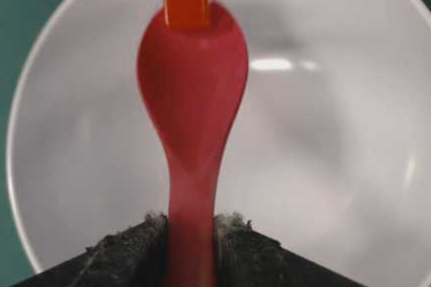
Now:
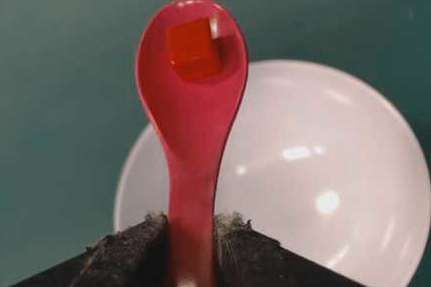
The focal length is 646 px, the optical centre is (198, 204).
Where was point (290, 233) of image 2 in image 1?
[258, 161]
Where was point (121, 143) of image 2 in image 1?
[18, 22]
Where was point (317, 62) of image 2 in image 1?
out of view
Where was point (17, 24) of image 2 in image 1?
out of view
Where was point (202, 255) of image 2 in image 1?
moved
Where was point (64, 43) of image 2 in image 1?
out of view
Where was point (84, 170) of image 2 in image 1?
out of view
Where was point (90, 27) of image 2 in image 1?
out of view
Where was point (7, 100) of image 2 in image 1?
out of view
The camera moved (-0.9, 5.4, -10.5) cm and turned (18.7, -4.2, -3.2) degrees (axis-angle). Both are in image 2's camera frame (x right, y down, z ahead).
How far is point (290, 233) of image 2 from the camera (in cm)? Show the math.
In image 1: (258, 161)
Lens distortion: small
Corrected for the turn = (258, 161) rotated by (-18.7, 4.2, 3.2) degrees = (306, 381)
Shift in y = 381 - 233 = 148 px
Pixels from centre = 381 - 204 = 177 px
Depth = (focal length * move down - pixels from centre * move ahead) / shift = (646 * 5.4 - 177 * (-10.5)) / 148 = (3488.4 - (-1858.5)) / 148 = 5346.9 / 148 = 36.1 cm
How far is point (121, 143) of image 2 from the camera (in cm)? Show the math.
In image 1: (18, 22)
Lens distortion: small
Corrected for the turn = (18, 22) rotated by (-18.7, 4.2, 3.2) degrees = (78, 231)
Shift in y = 231 - 143 = 88 px
Pixels from centre = 231 - 204 = 27 px
Depth = (focal length * move down - pixels from centre * move ahead) / shift = (646 * 5.4 - 27 * (-10.5)) / 88 = (3488.4 - (-283.5)) / 88 = 3771.9 / 88 = 42.9 cm
